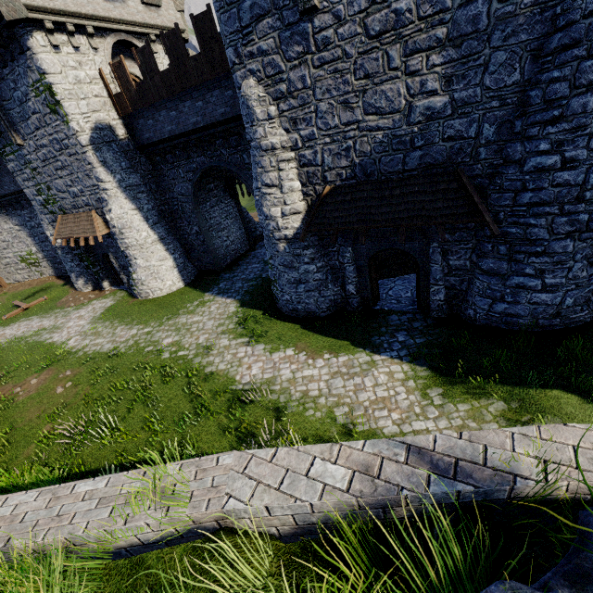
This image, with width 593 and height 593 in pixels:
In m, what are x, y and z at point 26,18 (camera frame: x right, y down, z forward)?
(-11.62, -11.98, 12.76)

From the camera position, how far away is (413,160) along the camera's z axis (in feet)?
30.1

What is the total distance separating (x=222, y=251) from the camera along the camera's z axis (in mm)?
21031

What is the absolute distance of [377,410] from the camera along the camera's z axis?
8.55 meters

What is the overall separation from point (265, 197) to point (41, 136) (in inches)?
585

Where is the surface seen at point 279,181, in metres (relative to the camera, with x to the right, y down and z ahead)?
(-0.65, -4.36, 11.21)

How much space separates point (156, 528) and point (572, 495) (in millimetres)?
3327

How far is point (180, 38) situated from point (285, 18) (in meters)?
6.94

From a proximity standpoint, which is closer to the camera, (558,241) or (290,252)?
(558,241)

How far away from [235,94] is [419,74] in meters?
8.60

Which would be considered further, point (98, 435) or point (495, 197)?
point (98, 435)

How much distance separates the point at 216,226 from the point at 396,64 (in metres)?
14.8

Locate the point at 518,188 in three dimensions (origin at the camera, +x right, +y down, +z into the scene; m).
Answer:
(5.98, -2.91, 7.99)

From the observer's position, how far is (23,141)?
17.6 metres

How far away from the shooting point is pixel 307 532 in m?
2.63

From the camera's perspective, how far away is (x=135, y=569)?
2.32 meters

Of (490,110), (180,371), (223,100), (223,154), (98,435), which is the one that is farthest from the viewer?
(223,154)

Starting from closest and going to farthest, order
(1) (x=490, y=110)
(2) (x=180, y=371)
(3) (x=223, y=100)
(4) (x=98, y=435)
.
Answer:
1. (1) (x=490, y=110)
2. (4) (x=98, y=435)
3. (2) (x=180, y=371)
4. (3) (x=223, y=100)

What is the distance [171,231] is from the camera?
20.1m

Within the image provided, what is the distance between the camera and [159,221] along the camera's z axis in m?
18.9

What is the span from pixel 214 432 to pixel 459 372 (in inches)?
298

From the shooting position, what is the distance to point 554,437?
2.36 meters

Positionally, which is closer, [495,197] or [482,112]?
[482,112]
